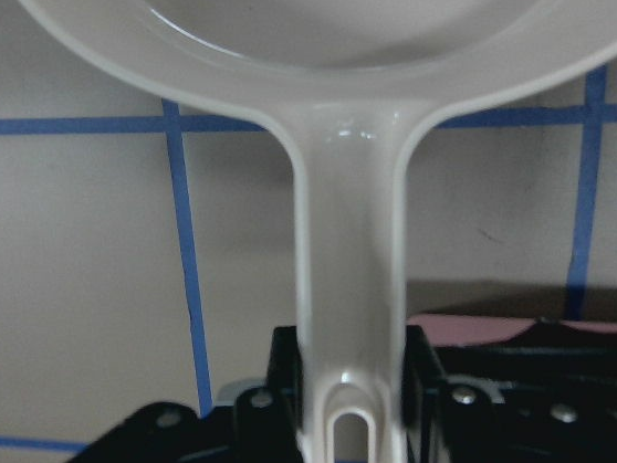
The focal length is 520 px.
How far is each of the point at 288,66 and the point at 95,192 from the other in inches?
7.54

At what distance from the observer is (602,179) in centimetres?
28.7

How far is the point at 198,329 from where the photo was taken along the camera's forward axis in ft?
1.144

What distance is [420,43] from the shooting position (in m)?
0.185

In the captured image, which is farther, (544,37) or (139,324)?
(139,324)

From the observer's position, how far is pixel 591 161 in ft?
0.936

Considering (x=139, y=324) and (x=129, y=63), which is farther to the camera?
(x=139, y=324)

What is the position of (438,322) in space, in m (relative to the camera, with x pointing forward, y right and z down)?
(0.321, 0.081, 0.056)

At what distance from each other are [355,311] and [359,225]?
2.5cm

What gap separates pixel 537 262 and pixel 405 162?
197mm

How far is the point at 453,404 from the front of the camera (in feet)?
0.354

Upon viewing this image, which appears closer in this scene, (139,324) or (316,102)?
(316,102)

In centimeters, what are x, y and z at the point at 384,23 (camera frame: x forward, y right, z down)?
(18.5, 2.7, -7.5)

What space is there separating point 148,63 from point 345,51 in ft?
0.231

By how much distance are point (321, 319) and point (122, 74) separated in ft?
0.292

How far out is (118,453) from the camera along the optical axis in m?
0.093

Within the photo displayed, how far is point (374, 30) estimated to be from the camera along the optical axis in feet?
0.608

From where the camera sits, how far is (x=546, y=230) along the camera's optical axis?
0.984 ft

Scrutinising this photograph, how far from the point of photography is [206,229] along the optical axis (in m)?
0.326

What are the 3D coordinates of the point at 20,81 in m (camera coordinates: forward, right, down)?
(0.311, -0.173, -0.091)

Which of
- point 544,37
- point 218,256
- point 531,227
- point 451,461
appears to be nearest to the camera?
point 451,461

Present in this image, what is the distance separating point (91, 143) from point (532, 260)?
276 mm

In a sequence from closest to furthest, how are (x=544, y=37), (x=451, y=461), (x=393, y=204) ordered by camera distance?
(x=451, y=461)
(x=393, y=204)
(x=544, y=37)
